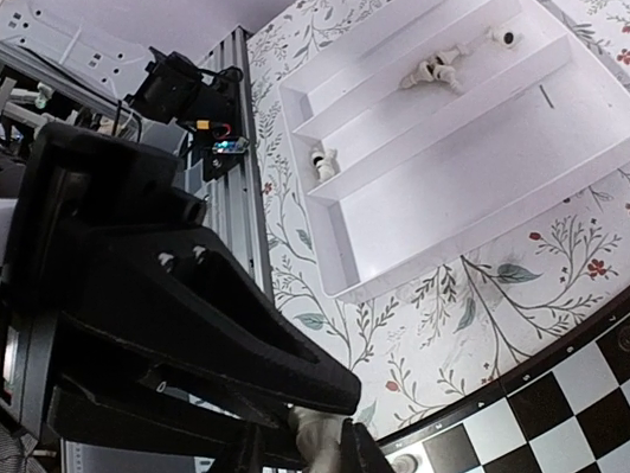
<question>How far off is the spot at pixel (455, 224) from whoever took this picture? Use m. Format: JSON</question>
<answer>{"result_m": 0.29}</answer>
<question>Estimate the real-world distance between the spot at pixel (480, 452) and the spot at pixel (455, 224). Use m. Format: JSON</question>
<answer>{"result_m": 0.16}</answer>
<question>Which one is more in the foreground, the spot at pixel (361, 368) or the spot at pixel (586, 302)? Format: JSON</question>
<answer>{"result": "spot at pixel (586, 302)"}</answer>
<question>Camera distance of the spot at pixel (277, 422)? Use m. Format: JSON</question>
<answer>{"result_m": 0.10}</answer>
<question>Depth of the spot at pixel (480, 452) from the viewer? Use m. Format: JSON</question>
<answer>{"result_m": 0.21}</answer>
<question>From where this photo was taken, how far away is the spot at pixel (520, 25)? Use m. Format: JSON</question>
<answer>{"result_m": 0.30}</answer>
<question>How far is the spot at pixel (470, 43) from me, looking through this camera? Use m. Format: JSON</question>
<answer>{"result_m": 0.33}</answer>
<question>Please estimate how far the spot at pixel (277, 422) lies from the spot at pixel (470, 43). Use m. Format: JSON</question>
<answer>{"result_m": 0.36}</answer>
